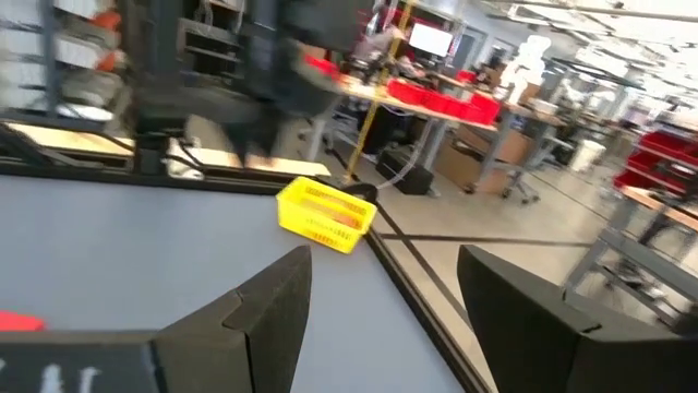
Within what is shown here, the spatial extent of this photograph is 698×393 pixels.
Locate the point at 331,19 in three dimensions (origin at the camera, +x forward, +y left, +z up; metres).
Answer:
(0.299, 0.016, 0.152)

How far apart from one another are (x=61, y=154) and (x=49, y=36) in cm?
203.4

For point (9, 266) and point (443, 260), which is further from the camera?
point (443, 260)

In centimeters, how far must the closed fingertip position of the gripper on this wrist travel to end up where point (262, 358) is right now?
5.4

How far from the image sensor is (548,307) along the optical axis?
66 mm

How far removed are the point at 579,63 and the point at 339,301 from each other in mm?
5725

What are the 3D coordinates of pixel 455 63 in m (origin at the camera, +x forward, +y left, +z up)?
(4.912, -1.466, 1.878)

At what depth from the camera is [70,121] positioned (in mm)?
2173

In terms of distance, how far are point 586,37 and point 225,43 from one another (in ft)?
15.259

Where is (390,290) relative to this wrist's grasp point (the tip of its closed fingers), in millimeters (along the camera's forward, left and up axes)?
(419, -50, -120)

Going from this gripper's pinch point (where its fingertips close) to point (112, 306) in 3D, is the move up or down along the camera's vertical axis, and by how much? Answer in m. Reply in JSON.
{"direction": "down", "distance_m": 0.094}

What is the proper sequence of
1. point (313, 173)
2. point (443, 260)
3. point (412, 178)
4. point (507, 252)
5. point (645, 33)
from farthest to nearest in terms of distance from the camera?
point (645, 33)
point (412, 178)
point (507, 252)
point (443, 260)
point (313, 173)

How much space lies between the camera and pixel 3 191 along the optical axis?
0.463m

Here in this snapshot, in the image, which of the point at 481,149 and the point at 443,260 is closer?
the point at 443,260

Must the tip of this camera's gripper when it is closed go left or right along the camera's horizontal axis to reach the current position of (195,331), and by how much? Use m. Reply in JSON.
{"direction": "left", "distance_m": 0.035}

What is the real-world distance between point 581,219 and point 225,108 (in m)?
4.672

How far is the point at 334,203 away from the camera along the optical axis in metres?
0.651

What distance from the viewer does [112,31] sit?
8.269 ft

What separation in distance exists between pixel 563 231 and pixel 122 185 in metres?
3.899

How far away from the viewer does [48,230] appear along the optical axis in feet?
1.399

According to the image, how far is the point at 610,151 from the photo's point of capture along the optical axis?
4889 millimetres

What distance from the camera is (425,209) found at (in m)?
2.993

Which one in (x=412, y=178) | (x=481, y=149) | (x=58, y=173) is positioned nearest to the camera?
(x=58, y=173)

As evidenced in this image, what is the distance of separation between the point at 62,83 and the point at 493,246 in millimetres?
3157

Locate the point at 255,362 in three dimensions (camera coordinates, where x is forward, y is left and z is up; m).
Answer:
(0.061, 0.016, -0.028)

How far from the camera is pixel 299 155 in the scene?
3.052m
